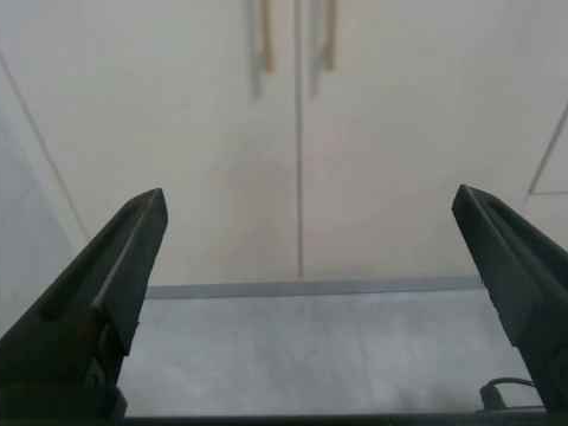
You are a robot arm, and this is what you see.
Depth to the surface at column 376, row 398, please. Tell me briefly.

The depth is 72.7 centimeters.

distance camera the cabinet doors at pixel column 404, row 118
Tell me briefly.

That's 58.6 centimeters.

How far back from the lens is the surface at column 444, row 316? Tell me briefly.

Its depth is about 86.0 centimeters.

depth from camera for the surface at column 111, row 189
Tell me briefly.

Its depth is about 64.9 centimeters.

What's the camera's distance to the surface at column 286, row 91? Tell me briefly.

Estimated at 55.3 centimeters.

